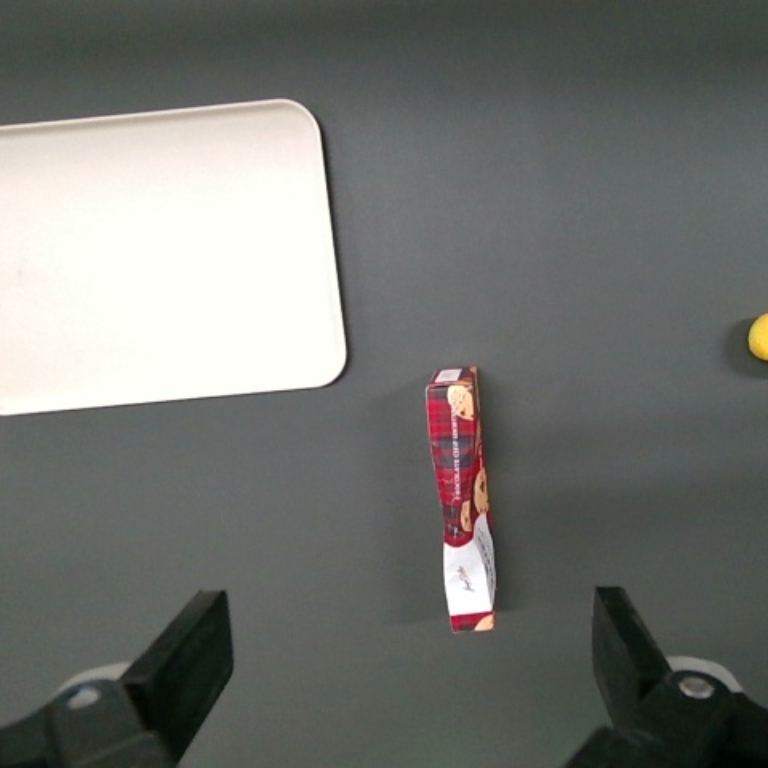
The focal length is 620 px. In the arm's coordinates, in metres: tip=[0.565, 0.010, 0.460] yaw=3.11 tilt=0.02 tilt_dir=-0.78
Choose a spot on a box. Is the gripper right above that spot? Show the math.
Box: pixel (463, 496)
Spot straight below the gripper: (443, 390)
Error right in the image ≈ 0.016 m
Error up in the image ≈ -0.094 m
Image right, in the arm's axes = (cos(yaw), sin(yaw)) = (cos(3.11), sin(3.11)) = (-1.000, 0.032)
Image up, in the arm's axes = (-sin(yaw), cos(yaw)) = (-0.032, -1.000)
Move = error right × image right + error up × image up = 0.016 × (-1.000, 0.032) + (-0.094) × (-0.032, -1.000) = (-0.013, 0.095) m
New position = tip + move = (0.565, 0.010) + (-0.013, 0.095) = (0.552, 0.105) m
Distance to move = √((-0.013)² + 0.095²) = 0.096 m
Lined up (within 0.02 m)? 0.096 ≥ 0.02, so no
